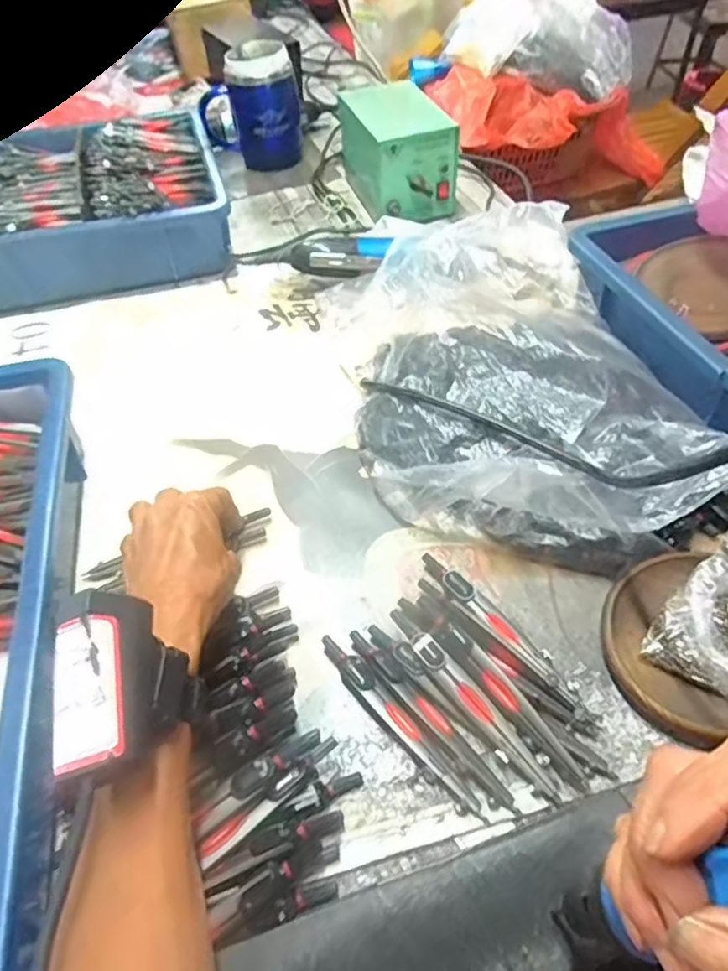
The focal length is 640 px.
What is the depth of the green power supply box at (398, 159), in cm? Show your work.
Endpoints: (404, 80), (404, 219)
Real size ≈ 16.2 cm
Size in the image = 219 - 80 = 139 px
Distance from the camera = focal length × real size / size in the image = 640 × 16.2 / 139 = 74.6 cm
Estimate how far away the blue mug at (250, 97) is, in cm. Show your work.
Endpoints: (256, 38), (256, 171)
Real size ≈ 17.2 cm
Size in the image = 171 - 38 = 133 px
Distance from the camera = focal length × real size / size in the image = 640 × 17.2 / 133 = 82.8 cm
